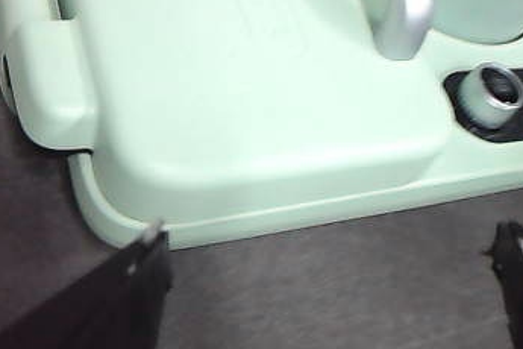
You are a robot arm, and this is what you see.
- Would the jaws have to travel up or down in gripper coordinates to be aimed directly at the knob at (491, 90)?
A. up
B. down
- B
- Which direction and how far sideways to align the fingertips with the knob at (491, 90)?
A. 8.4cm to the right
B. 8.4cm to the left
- A
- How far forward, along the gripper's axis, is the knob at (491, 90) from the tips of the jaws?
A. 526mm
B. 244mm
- B
